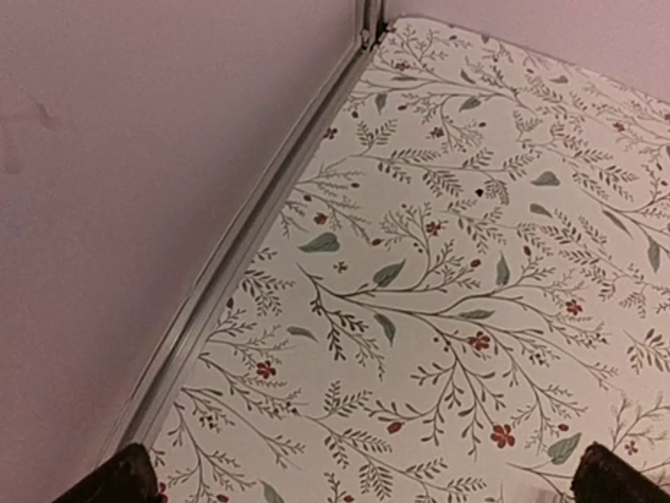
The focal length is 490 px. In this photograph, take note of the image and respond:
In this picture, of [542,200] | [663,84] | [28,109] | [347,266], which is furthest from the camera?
[663,84]

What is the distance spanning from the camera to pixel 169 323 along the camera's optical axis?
384mm

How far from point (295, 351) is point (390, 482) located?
0.118 meters

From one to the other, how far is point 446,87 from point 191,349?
37.3 centimetres

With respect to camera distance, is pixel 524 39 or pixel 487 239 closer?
pixel 487 239

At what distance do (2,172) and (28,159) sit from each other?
17mm

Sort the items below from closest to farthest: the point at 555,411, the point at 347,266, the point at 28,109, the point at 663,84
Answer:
the point at 28,109 → the point at 555,411 → the point at 347,266 → the point at 663,84

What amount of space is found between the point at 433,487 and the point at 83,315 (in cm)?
26.1

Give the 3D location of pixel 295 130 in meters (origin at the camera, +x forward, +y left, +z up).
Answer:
(0.487, 0.041, 0.122)

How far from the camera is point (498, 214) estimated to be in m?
0.424

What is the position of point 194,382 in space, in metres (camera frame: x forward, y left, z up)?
(0.351, 0.106, -0.098)

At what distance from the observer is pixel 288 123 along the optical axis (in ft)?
1.607

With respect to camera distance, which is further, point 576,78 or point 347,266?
point 576,78

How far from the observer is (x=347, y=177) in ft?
1.460

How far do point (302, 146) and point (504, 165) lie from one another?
0.198 m

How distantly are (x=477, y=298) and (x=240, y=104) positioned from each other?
251 mm

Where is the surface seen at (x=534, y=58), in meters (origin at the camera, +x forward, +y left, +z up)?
(0.538, -0.245, 0.236)

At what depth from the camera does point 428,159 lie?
45.5 cm

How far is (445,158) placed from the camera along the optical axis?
17.94 inches

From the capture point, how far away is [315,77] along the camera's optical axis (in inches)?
20.52

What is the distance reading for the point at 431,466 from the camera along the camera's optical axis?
31.9 centimetres

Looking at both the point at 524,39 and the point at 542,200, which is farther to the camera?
the point at 524,39

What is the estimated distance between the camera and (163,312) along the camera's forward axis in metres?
0.377
